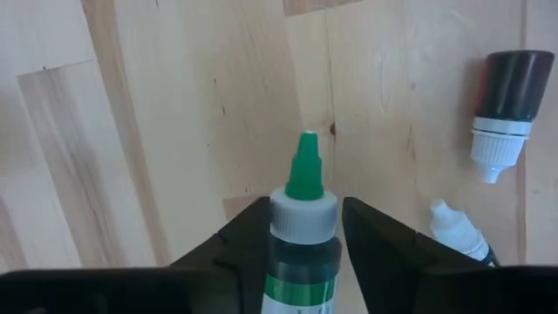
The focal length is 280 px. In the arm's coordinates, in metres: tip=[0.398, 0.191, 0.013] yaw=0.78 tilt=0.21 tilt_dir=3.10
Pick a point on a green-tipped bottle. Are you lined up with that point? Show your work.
Green-tipped bottle: pixel (305, 248)
Spot straight below the gripper: (307, 206)
Offset right in the picture ~ 0.001 m
Offset up in the picture ~ -0.011 m
Picture right, in the arm's axes = (cos(yaw), sin(yaw)) = (cos(0.78), sin(0.78)) = (0.711, 0.703)
Picture up, in the arm's axes = (-sin(yaw), cos(yaw)) = (-0.703, 0.711)
Move = offset right * picture right + offset up * picture up = 0.001 * (0.711, 0.703) + (-0.011) * (-0.703, 0.711) = (0.008, -0.007) m
New position = tip + move = (0.398, 0.191) + (0.008, -0.007) = (0.406, 0.184) m
Length of the move = sqrt(0.008**2 + (-0.007)**2) = 0.011 m
Lined up (within 0.02 m)? 0.011 < 0.02, so yes
